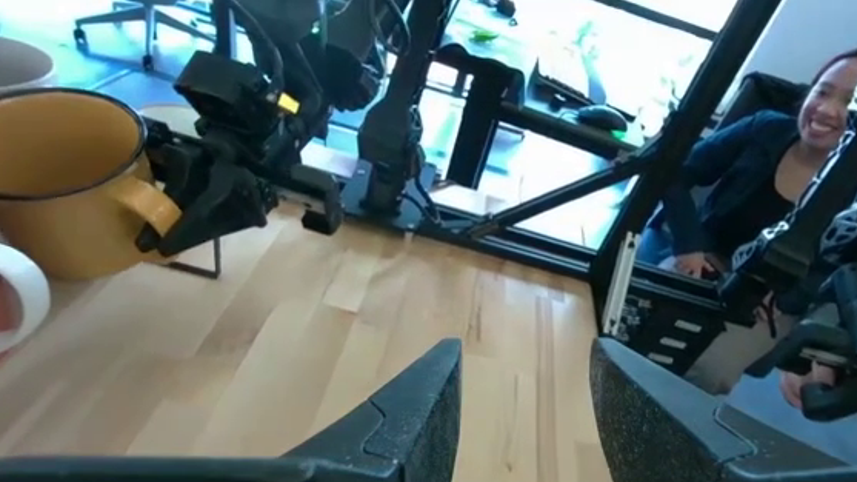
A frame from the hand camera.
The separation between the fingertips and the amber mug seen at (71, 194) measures 336 millimeters.
